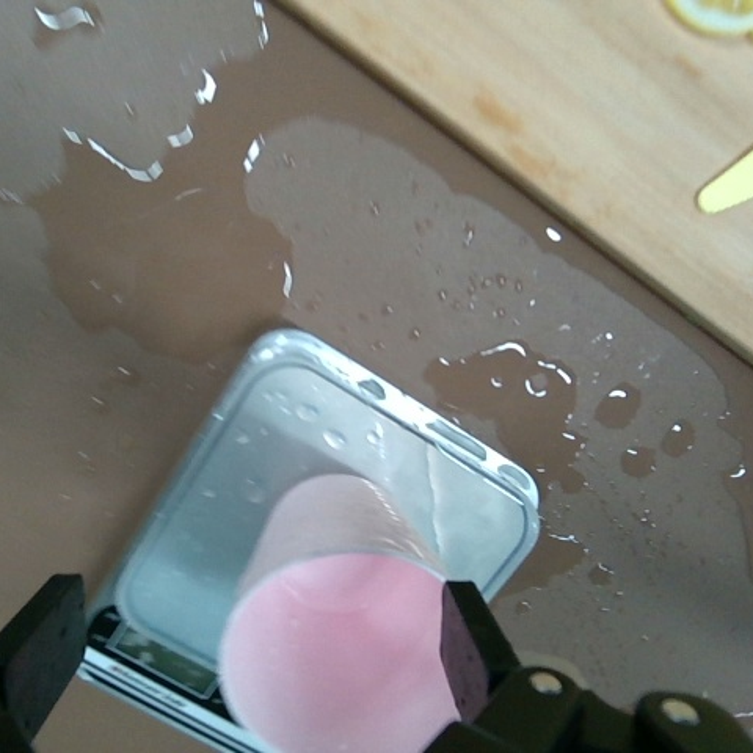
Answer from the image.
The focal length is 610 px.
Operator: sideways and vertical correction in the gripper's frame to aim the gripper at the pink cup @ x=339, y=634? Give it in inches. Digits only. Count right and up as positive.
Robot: [0.9, -1.1]
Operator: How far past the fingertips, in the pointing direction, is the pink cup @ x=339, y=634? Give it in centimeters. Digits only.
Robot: 4.3
